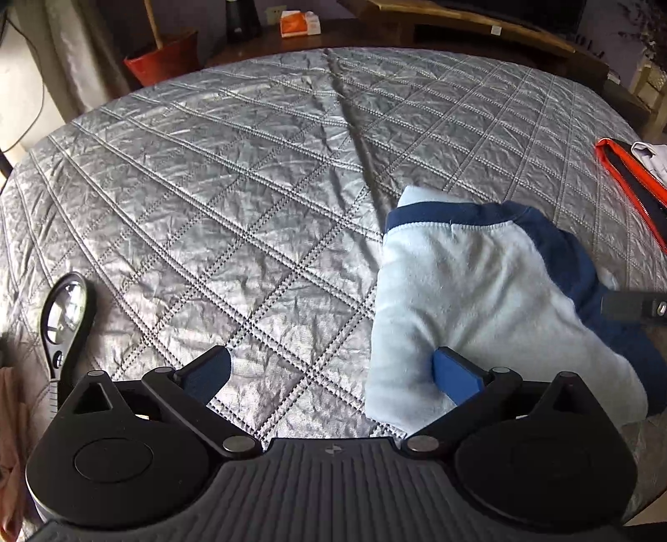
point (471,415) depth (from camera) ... 7 cm
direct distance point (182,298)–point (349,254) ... 12 cm
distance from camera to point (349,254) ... 21 cm
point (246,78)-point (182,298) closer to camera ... Point (182,298)
